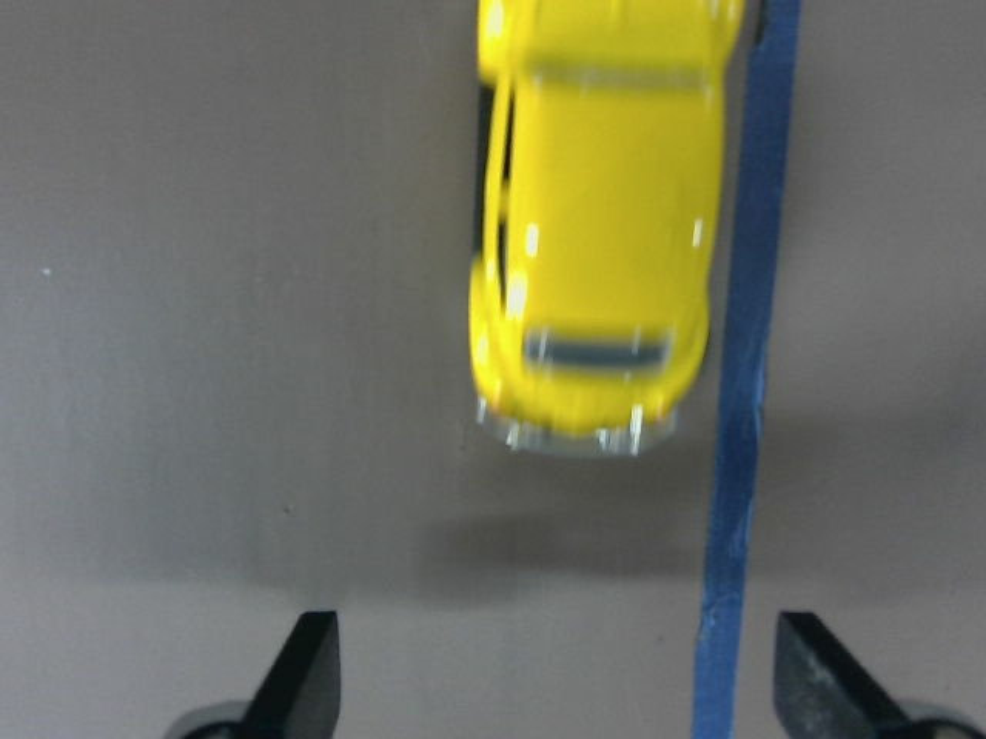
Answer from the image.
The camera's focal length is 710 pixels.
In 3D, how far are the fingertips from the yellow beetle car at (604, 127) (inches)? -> roughly 4.2 in
